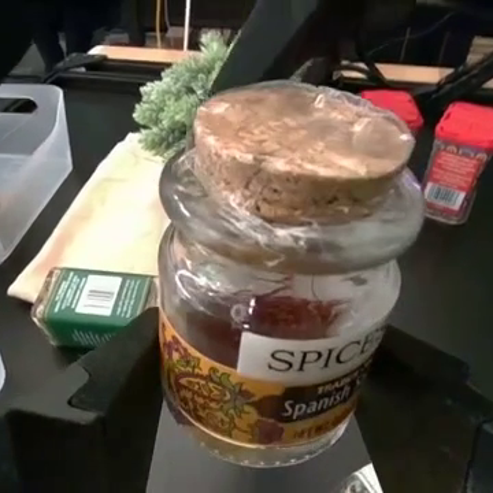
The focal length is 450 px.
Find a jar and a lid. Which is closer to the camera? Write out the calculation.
Jar: pixel (293, 199), depth ≈ 5.7 cm
Lid: pixel (473, 125), depth ≈ 36.1 cm
Compare the depths: 5.7 < 36.1
Answer: jar
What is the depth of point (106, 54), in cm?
74.4
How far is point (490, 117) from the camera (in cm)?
36.7
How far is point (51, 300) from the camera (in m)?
0.289
